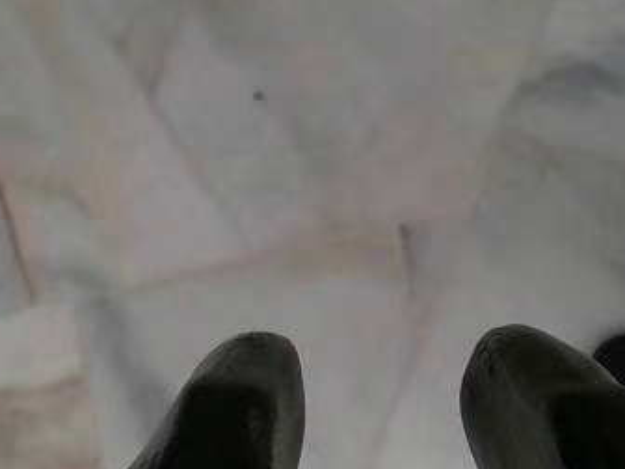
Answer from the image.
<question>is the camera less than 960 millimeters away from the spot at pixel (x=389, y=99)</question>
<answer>yes</answer>
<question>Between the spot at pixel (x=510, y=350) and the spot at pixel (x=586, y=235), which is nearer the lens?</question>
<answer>spot at pixel (x=510, y=350)</answer>
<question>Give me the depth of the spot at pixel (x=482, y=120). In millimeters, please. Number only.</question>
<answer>670</answer>
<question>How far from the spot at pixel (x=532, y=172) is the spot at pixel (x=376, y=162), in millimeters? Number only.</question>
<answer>138</answer>
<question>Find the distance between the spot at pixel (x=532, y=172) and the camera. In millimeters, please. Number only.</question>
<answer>654</answer>
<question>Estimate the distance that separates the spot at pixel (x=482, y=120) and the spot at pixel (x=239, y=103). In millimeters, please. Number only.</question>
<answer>229</answer>
